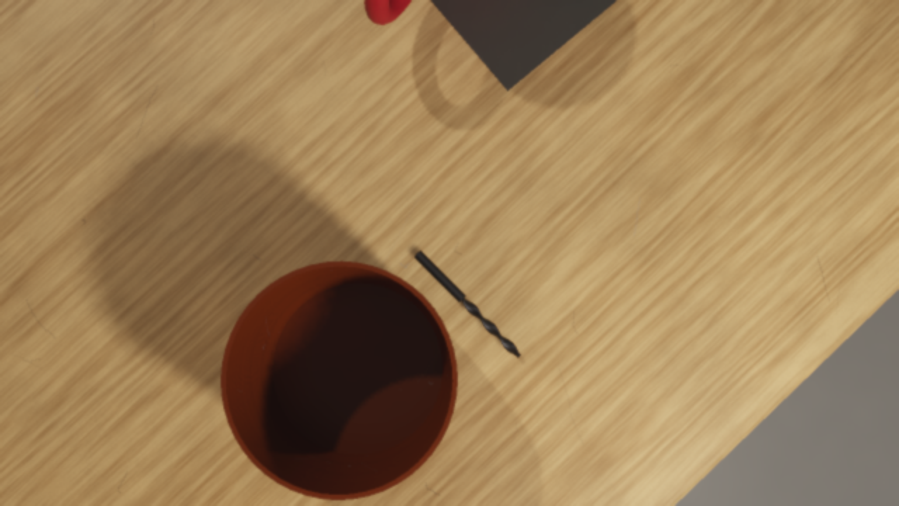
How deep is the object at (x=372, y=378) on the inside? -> About 6.5 cm
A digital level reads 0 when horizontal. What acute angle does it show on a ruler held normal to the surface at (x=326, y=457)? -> About 8 deg
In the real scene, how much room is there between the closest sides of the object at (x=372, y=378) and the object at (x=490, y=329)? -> About 1.3 cm
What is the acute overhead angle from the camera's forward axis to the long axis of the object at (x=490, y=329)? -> About 42 deg
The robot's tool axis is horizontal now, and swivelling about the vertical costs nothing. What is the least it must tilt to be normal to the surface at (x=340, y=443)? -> About 89 deg
